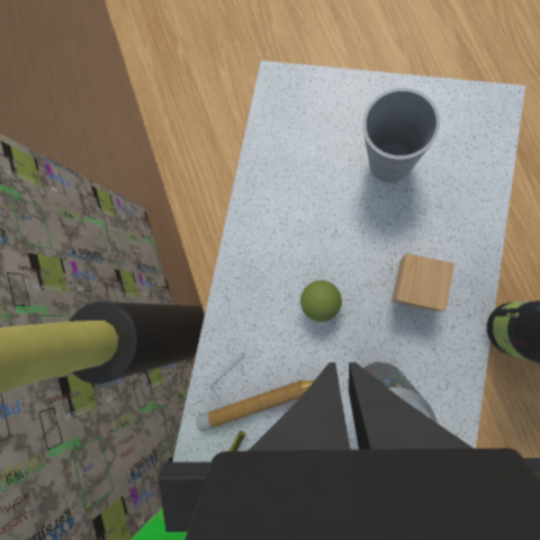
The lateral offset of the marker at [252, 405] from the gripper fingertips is 7.2 cm left.
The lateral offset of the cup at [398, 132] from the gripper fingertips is 8.1 cm right.
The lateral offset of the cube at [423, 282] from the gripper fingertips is 9.3 cm right.
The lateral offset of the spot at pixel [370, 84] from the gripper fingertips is 5.8 cm right.
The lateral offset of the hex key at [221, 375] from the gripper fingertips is 10.9 cm left.
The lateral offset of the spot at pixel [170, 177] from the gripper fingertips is 18.0 cm left.
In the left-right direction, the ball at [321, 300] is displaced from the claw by 0.2 cm left.
